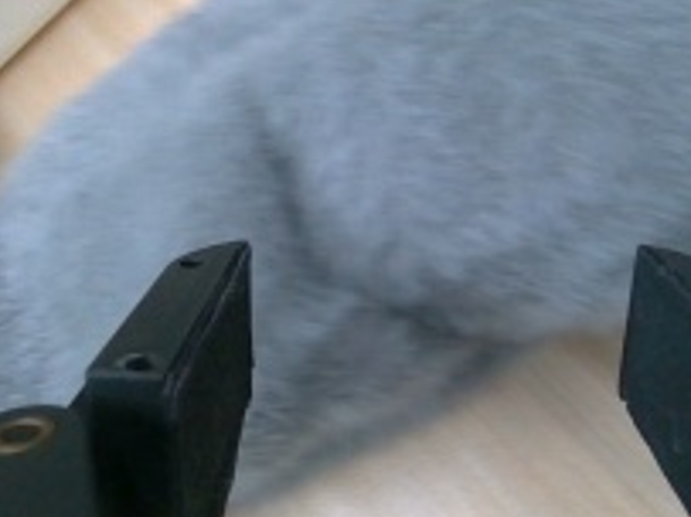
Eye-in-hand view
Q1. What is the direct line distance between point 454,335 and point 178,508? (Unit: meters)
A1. approx. 0.099 meters

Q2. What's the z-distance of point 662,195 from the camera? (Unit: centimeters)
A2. approx. 9.5 centimeters

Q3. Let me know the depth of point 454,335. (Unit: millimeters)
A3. approx. 161 millimeters

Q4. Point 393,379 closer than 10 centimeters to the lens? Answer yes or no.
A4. no

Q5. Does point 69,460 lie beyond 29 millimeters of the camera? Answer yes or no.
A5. yes

